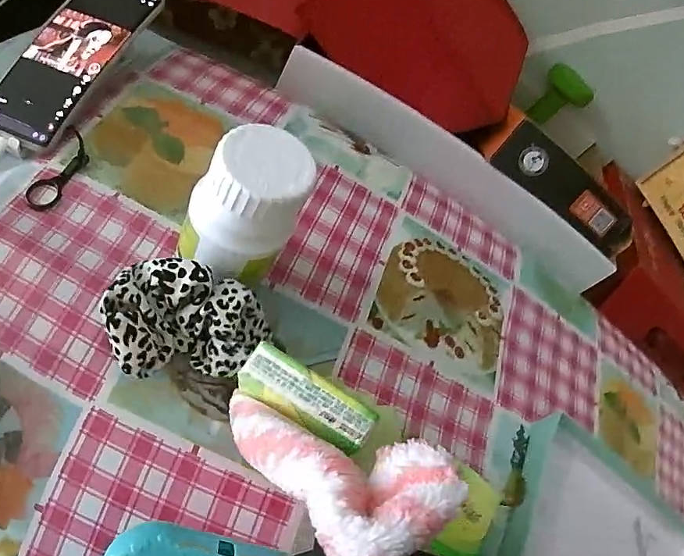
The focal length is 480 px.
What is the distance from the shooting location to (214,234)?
0.236 m

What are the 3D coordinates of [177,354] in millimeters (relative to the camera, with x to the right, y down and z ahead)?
(-94, 40, 260)

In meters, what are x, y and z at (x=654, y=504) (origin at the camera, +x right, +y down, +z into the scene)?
(0.299, 0.196, 0.344)

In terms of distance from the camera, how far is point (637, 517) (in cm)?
34.9

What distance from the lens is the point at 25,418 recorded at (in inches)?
7.90

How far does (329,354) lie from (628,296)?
16.99 inches

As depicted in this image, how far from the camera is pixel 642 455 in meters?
0.399

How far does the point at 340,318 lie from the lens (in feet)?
1.050

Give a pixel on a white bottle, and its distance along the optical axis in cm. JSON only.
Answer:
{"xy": [248, 201], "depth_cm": 21.4}

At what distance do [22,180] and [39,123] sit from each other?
46 mm

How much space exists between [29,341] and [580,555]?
0.415 metres

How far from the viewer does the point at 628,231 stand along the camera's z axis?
474 mm

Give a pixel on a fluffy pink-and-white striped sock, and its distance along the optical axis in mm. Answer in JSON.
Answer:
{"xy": [358, 506], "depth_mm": 89}

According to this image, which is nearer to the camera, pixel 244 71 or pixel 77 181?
pixel 77 181

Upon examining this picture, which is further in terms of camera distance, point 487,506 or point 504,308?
point 504,308

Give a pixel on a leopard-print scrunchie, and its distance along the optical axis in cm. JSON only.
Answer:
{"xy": [182, 318], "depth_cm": 23.6}

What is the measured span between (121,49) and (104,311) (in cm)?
22.4

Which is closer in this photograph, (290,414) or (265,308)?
(290,414)

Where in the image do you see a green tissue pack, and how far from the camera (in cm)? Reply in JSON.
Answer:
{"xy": [308, 397], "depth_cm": 12.7}

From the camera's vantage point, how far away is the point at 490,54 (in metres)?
0.461

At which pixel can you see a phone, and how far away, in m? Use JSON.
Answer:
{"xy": [73, 65], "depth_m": 0.295}

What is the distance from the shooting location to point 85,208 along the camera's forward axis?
0.279 m
